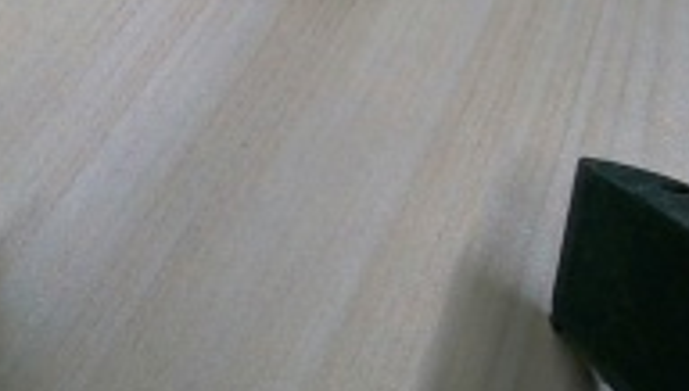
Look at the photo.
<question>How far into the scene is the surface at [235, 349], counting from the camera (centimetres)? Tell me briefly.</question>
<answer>Close to 10.2 centimetres.</answer>
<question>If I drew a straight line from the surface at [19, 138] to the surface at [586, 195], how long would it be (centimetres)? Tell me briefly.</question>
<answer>They're about 7.6 centimetres apart.</answer>
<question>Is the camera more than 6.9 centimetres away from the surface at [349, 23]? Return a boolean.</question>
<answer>True</answer>
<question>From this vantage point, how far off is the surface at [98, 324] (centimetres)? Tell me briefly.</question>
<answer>Maybe 10.0 centimetres.</answer>
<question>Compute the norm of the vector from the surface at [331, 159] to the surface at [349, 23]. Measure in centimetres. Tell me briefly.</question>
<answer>Best guess: 2.5 centimetres.</answer>
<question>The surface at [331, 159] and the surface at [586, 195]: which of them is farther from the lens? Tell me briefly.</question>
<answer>Probably the surface at [331, 159].</answer>
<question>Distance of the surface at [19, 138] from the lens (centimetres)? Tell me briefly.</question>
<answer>Depth: 10.9 centimetres.</answer>
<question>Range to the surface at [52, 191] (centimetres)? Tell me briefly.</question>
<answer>10.6 centimetres from the camera.</answer>
